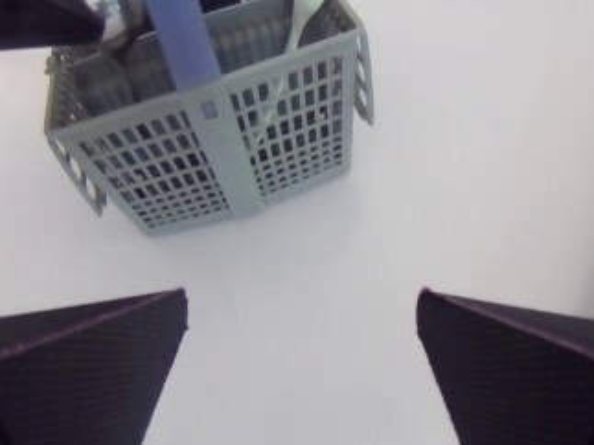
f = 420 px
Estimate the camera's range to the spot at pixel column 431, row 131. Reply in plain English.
Seen from the camera, the spot at pixel column 431, row 131 lies at a depth of 0.281m.
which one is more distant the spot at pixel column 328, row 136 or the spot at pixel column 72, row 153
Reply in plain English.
For the spot at pixel column 328, row 136 versus the spot at pixel column 72, row 153, the deeper object is the spot at pixel column 328, row 136.
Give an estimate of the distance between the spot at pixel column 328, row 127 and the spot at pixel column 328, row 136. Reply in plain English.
The vector from the spot at pixel column 328, row 127 to the spot at pixel column 328, row 136 has a length of 0.007m.
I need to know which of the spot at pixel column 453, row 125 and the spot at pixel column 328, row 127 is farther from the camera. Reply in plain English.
Out of the spot at pixel column 453, row 125 and the spot at pixel column 328, row 127, the one further from the camera is the spot at pixel column 453, row 125.
